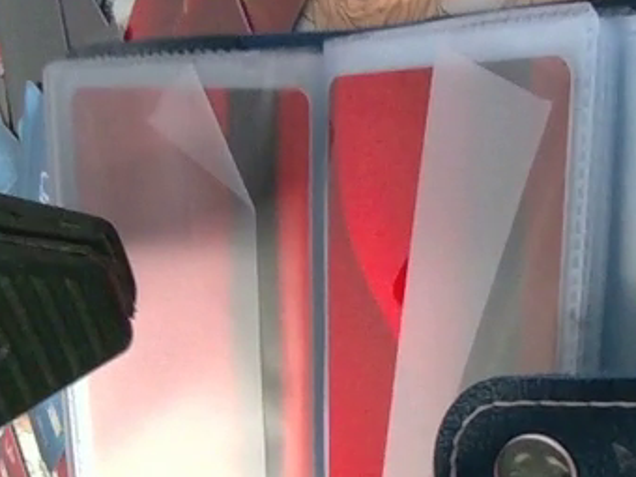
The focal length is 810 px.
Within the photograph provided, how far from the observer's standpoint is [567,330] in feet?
0.303

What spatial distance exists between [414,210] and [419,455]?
37mm

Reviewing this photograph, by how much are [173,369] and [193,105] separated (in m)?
0.050

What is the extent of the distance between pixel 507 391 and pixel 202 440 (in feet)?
0.287

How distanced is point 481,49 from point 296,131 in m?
0.047

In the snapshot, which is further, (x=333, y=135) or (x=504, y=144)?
(x=333, y=135)

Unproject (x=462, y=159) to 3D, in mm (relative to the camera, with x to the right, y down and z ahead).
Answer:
(19, -10, 107)

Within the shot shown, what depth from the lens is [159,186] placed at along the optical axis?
16.0 centimetres

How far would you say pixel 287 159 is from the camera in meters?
0.144

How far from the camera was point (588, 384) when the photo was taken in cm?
8.0

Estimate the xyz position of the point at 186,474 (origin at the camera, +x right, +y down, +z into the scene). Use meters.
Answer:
(-0.025, 0.046, 0.162)

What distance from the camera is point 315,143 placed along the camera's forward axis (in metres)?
0.140

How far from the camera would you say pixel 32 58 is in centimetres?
28.0

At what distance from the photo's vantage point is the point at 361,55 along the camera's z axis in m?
0.126

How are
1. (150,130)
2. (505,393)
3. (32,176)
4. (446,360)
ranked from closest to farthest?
(505,393)
(446,360)
(150,130)
(32,176)

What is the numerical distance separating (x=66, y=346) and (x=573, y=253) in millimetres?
69

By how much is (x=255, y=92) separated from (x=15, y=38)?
0.563ft

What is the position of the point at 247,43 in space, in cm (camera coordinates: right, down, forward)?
(-1.1, -3.4, 15.2)

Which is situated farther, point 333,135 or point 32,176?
point 32,176

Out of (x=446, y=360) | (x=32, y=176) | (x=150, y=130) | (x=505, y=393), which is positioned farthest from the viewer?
(x=32, y=176)

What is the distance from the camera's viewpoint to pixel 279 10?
0.165 meters

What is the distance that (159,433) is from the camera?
0.538 ft

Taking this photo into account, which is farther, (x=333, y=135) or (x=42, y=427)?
(x=42, y=427)
